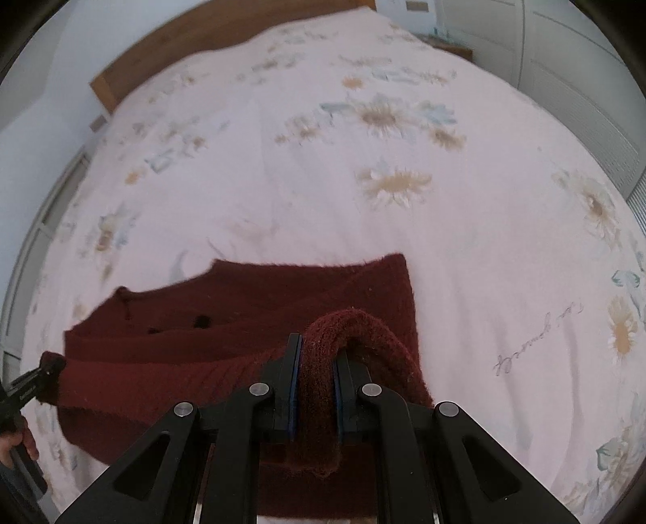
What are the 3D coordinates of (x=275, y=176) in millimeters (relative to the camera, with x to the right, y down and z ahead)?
(-55, -129, 306)

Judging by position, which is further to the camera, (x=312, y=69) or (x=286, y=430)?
(x=312, y=69)

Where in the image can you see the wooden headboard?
[210, 36]

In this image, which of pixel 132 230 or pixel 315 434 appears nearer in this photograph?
pixel 315 434

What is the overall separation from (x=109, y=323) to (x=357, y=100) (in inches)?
21.16

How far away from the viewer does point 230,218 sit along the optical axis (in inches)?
11.36

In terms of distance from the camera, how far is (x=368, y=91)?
384 mm

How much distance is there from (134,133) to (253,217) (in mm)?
915

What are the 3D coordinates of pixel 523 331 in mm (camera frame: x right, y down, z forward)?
(180, 50, 158)

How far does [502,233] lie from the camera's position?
7.89 inches

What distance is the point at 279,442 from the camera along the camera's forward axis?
6.3 cm

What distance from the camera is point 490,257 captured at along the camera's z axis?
195 mm

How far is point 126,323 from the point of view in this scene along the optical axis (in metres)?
0.24

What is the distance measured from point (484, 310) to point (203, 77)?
3.756ft

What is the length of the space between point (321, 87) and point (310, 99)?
70 mm

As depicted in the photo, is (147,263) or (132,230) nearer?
(147,263)

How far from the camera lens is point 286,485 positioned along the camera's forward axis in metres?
0.13

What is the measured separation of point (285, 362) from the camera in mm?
90
